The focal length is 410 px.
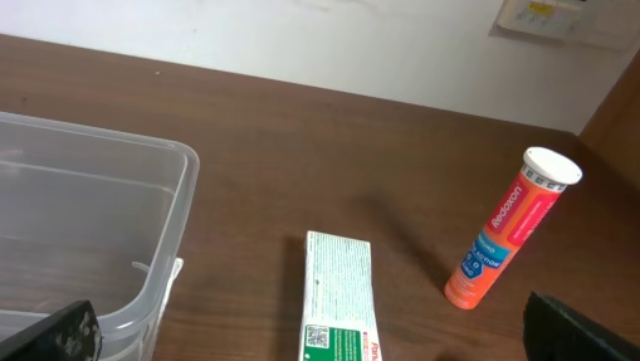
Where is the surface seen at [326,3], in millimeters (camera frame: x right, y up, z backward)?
(8, 239, -547)

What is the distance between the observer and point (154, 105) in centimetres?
46.7

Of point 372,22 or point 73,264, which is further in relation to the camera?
point 372,22

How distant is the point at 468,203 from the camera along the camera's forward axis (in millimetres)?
463

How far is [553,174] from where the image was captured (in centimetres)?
25.4

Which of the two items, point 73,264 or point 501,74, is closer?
point 73,264

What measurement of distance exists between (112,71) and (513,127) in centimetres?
61.2

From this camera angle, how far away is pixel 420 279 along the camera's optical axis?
348 mm

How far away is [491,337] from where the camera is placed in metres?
0.317

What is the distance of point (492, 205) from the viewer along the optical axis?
0.471 meters

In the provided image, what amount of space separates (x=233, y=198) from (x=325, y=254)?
0.383 ft

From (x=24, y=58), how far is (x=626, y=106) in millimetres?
865

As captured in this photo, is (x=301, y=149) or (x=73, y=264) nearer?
(x=73, y=264)

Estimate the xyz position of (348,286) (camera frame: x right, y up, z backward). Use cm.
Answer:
(1.9, -7.1, -27.9)

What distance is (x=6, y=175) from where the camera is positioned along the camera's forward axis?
251 millimetres

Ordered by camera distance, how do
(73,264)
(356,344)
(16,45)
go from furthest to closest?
(16,45) > (73,264) > (356,344)

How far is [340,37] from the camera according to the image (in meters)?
0.578

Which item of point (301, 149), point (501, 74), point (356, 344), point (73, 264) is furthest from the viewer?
point (501, 74)

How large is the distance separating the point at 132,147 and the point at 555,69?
0.650m

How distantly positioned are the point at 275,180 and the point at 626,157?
0.563 m

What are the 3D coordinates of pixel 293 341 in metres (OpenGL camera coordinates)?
(-0.018, -0.106, -0.270)

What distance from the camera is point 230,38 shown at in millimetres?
560

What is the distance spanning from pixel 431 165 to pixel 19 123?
1.392 ft
